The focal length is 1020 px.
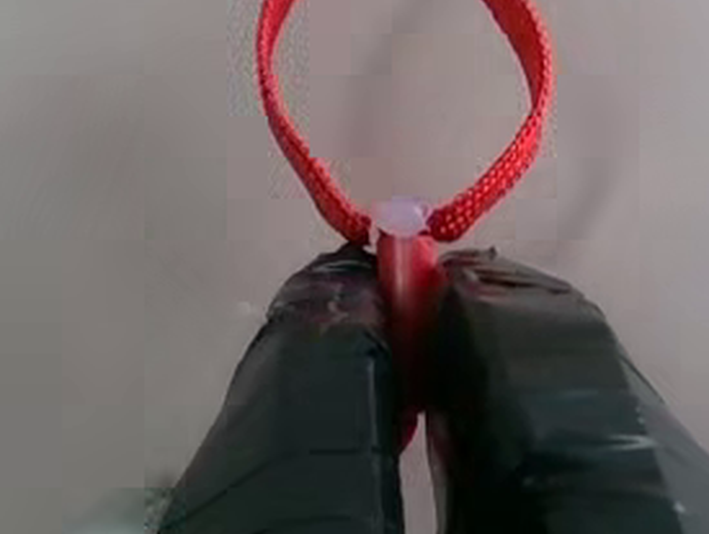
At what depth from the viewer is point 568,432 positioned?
2.61 inches

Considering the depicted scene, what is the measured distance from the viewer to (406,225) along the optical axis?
0.306 ft

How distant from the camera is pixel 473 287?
0.276 feet

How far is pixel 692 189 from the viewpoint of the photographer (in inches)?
5.17

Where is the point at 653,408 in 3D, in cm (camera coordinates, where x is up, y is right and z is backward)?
(-0.9, 2.0, -6.9)

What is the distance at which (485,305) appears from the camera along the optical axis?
8.0 cm

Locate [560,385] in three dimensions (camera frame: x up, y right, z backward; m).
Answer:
(-0.008, 0.014, -0.070)

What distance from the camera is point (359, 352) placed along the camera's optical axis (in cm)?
7.4

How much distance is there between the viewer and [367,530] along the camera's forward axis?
61 mm

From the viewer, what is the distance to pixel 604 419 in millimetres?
67

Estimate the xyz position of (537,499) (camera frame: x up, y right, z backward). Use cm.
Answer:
(-1.4, 1.1, -6.3)

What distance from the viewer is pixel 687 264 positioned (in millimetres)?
127
